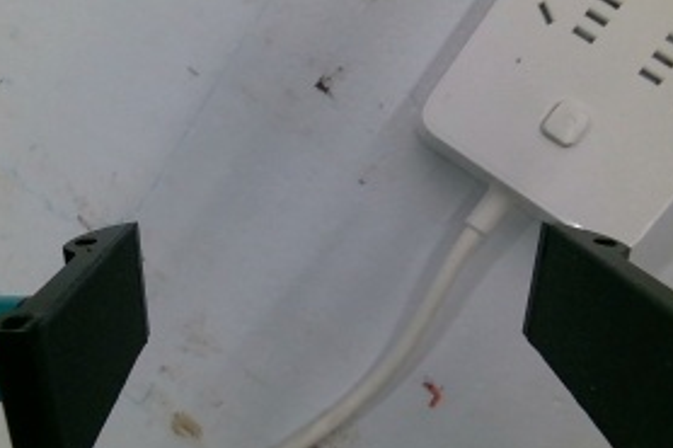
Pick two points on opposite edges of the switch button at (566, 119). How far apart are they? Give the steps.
True size ≈ 1.4 cm
Edges: (556, 140), (576, 101)
Apparent size = √((576 - 556)² + (140 - 101)²) = 44 px
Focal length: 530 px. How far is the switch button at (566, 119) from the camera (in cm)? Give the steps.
Depth = focal length × true size / apparent size = 530 × 1.4 / 44 = 16.9 cm
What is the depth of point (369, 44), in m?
0.214
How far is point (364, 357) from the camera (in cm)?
22.4
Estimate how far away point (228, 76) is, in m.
0.226
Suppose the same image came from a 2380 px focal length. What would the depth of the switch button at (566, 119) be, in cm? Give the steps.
Depth = focal length × true size / apparent size = 2380 × 1.4 / 44 = 75.7 cm
